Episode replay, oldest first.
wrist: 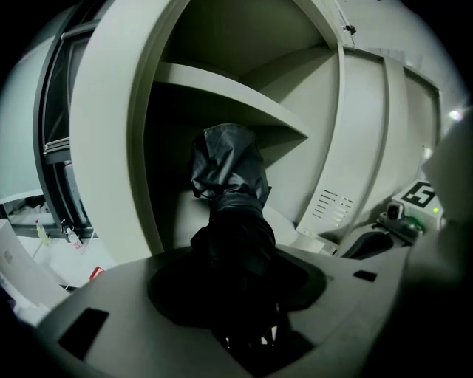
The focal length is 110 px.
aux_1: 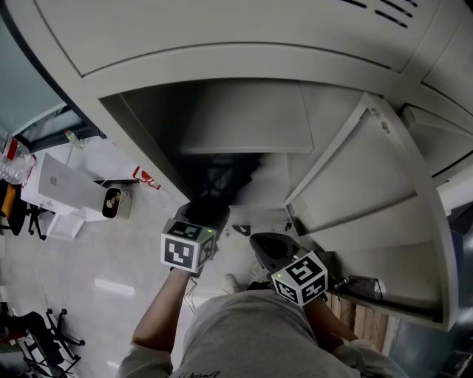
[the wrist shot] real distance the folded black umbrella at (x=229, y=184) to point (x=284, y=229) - 17.4 cm
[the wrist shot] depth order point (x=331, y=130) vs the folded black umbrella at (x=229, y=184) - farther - Point (x=331, y=130)
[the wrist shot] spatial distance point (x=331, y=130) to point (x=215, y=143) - 21.5 cm
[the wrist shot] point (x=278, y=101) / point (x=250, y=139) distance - 23.8 cm
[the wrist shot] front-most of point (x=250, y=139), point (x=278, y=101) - Point (x=250, y=139)
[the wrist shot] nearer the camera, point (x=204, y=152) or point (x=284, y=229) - Point (x=204, y=152)
